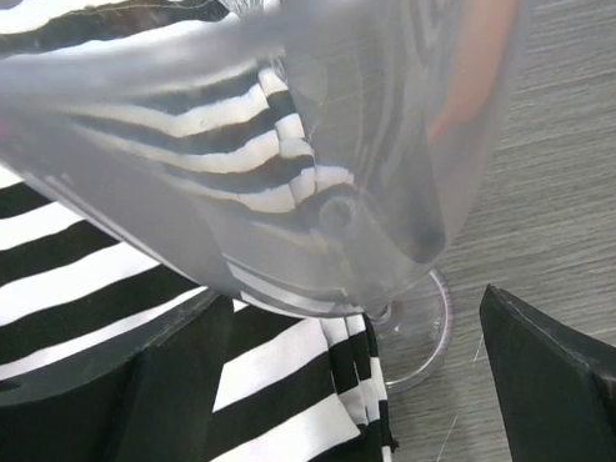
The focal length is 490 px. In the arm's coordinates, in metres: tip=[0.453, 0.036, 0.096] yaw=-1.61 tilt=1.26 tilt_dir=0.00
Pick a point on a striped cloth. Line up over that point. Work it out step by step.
Striped cloth: pixel (59, 287)
Spot straight below the gripper: (372, 339)
Offset right in the picture ≈ -0.154 m
Offset up in the picture ≈ 0.028 m
Picture right, in the arm's axes = (cos(yaw), sin(yaw)) = (cos(-1.61), sin(-1.61)) = (-0.039, -0.999)
Picture up, in the arm's axes = (-sin(yaw), cos(yaw)) = (0.999, -0.039)
Move = offset right × picture right + offset up × picture up = -0.154 × (-0.039, -0.999) + 0.028 × (0.999, -0.039) = (0.034, 0.153) m
New position = tip + move = (0.453, 0.036) + (0.034, 0.153) = (0.487, 0.189) m
Length of the move = √(0.034² + 0.153²) = 0.157 m
Lined up before the move (within 0.02 m)? 0.157 ≥ 0.02, so no
